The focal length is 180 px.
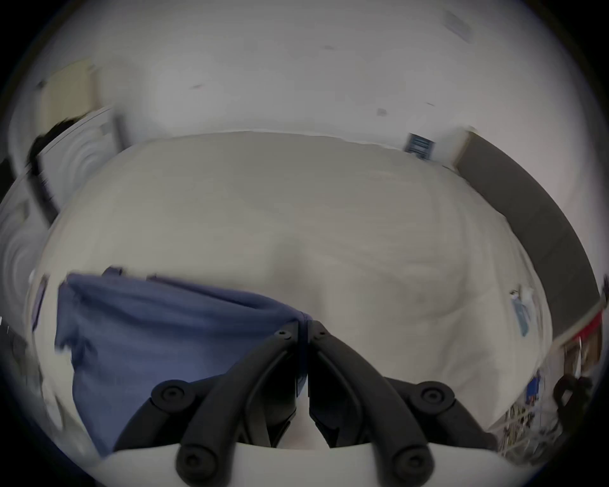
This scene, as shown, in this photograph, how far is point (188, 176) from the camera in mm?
420

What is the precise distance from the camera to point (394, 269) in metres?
0.29

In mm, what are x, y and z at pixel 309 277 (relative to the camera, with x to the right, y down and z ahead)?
(7, 50, 268)

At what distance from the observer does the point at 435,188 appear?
534 millimetres

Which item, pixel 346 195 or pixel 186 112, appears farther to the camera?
pixel 186 112

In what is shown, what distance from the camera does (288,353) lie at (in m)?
0.08

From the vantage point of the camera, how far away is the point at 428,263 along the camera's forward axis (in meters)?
0.31

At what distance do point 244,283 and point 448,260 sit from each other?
16.39 inches

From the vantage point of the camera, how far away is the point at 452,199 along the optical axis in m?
0.50

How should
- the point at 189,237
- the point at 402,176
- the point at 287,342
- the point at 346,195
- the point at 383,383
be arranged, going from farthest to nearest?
the point at 402,176 > the point at 346,195 > the point at 189,237 > the point at 287,342 > the point at 383,383

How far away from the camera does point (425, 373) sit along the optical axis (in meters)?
0.18

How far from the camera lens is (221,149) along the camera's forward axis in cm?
55.4

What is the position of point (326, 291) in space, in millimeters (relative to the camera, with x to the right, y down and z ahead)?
(31, 68, 256)

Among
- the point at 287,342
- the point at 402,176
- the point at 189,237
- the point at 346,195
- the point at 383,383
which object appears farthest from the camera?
the point at 402,176

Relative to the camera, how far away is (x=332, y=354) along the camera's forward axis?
0.236 feet

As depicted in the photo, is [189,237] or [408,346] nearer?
[408,346]

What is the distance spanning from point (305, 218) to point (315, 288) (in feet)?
0.48

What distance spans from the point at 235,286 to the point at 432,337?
1.046ft

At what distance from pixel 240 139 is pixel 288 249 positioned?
603mm

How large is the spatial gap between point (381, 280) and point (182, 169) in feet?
2.01

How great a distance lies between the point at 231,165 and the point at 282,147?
0.716 feet

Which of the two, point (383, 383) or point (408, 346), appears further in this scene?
point (408, 346)

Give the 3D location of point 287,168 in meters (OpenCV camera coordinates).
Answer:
(-0.049, -0.216, 0.481)
